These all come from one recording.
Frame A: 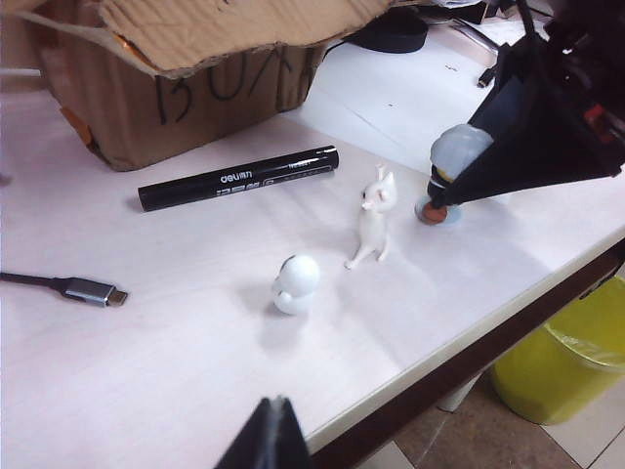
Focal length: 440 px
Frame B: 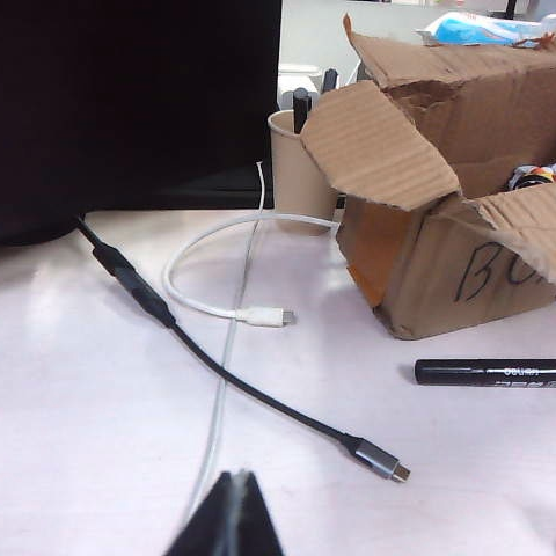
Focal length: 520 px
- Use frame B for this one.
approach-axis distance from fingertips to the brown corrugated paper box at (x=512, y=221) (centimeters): 16.4
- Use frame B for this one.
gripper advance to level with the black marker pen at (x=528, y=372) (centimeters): 18.9
